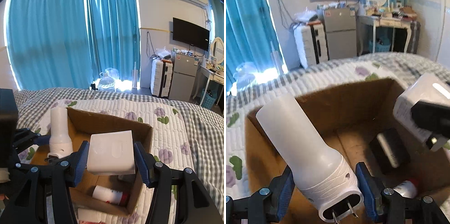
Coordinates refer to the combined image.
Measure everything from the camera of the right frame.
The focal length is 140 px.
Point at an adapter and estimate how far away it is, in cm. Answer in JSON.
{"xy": [423, 90], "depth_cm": 7.8}
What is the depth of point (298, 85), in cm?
32.2
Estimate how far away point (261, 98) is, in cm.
31.3
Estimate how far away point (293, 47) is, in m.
1.651
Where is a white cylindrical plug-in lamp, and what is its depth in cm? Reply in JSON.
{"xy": [306, 146], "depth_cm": 8.6}
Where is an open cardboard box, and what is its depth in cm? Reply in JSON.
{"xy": [258, 151], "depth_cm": 15.3}
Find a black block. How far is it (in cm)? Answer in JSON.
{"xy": [390, 151], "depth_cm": 20.0}
